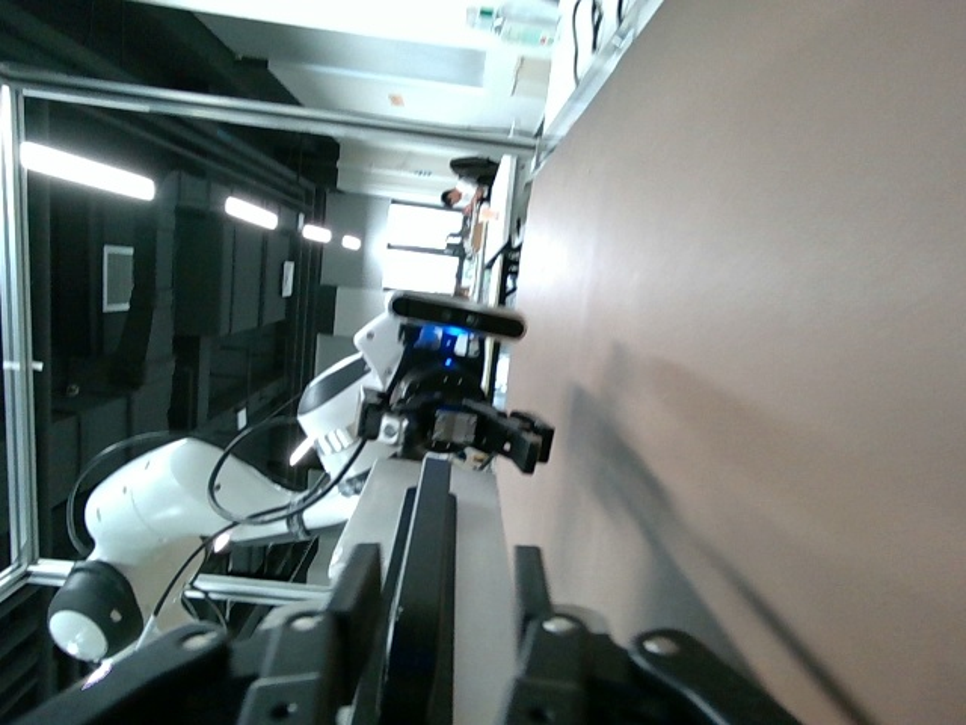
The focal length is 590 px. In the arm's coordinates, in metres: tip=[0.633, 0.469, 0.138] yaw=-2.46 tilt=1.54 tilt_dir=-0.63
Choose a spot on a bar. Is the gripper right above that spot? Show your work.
Bar: pixel (430, 529)
Going straight down, the gripper lands at: (918, 615)
Error right in the image ≈ 0.018 m (as if seen from straight overhead; perspective puts the point's pixel left of the landing spot)
Error up in the image ≈ -0.002 m
Image right, in the arm's axes = (cos(yaw), sin(yaw)) = (cos(-2.46), sin(-2.46)) = (-0.777, -0.630)
Image up, in the arm's axes = (-sin(yaw), cos(yaw)) = (0.630, -0.777)
Move = error right · image right + error up · image up = 0.018 · (-0.777, -0.630) + (-0.002) · (0.630, -0.777) = (-0.015, -0.010) m
Target = tip + move = (0.633, 0.469) + (-0.015, -0.010) = (0.618, 0.459) m
Distance to move = √((-0.015)² + (-0.010)²) = 0.018 m
Lined up (within 0.02 m)? 0.018 < 0.02, so yes
